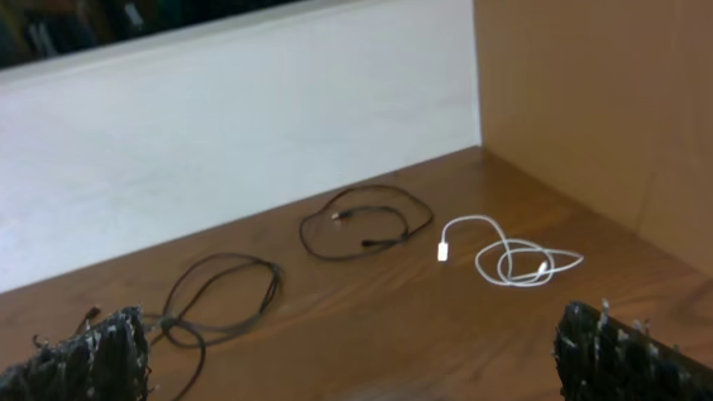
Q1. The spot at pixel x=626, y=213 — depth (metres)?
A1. Somewhere near 0.641 m.

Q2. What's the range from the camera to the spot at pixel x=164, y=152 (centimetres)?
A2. It's roughly 75.7 cm from the lens.

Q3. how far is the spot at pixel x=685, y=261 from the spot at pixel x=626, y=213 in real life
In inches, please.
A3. 4.0 in

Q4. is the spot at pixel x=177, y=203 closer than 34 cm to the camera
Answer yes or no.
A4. No

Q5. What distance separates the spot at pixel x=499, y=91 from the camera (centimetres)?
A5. I'd say 85.6 cm.

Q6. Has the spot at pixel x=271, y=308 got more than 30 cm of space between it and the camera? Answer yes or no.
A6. Yes

